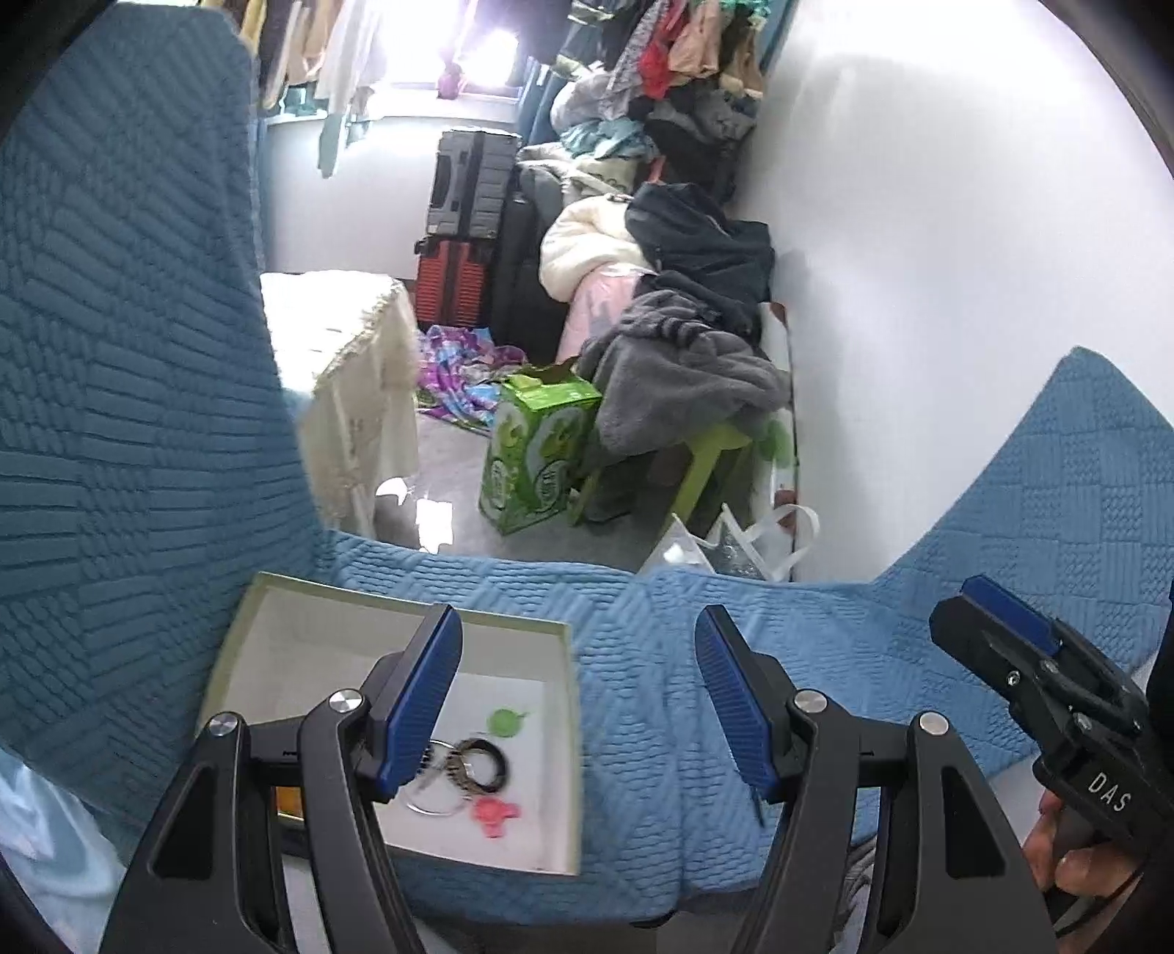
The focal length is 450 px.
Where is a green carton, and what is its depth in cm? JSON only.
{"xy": [544, 419], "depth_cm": 86.0}
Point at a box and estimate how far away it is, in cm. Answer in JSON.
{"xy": [299, 641], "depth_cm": 34.2}
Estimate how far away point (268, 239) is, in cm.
169.0
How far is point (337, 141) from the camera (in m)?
1.036
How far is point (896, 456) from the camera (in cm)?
64.1
